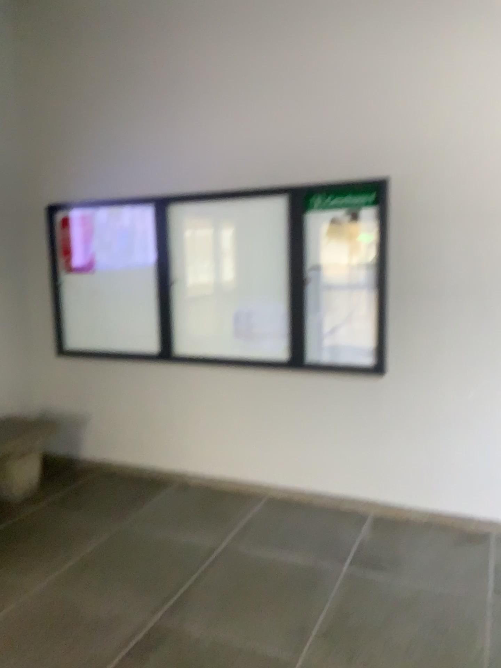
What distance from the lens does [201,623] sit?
2414 mm

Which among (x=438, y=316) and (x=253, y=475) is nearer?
(x=438, y=316)

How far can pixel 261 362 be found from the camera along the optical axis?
3666 millimetres

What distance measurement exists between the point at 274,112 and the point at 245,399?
183cm

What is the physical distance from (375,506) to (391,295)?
4.24 ft

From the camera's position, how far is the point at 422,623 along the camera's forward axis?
2.39 meters

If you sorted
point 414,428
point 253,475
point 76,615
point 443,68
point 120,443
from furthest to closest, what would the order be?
point 120,443 > point 253,475 > point 414,428 > point 443,68 > point 76,615

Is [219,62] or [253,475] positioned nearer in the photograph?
[219,62]

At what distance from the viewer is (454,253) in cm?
310

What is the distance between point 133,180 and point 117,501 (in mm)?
2161

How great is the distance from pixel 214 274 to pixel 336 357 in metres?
0.98

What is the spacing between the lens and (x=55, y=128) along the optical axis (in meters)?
4.12

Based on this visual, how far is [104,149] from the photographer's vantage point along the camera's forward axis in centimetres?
397

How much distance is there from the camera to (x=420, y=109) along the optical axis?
10.1 ft

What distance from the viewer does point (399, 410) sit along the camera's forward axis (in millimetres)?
3344

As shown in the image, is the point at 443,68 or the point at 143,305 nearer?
the point at 443,68

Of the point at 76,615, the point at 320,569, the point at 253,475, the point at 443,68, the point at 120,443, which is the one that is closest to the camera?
the point at 76,615

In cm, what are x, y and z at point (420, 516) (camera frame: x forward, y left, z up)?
(329, -100, -111)

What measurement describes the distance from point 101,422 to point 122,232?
1.45m

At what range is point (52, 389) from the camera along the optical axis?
14.6ft

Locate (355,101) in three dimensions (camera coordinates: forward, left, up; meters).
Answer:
(3.21, -0.60, 1.28)

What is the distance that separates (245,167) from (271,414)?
160 centimetres

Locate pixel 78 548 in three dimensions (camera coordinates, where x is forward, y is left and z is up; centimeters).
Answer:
(306, 93, -120)
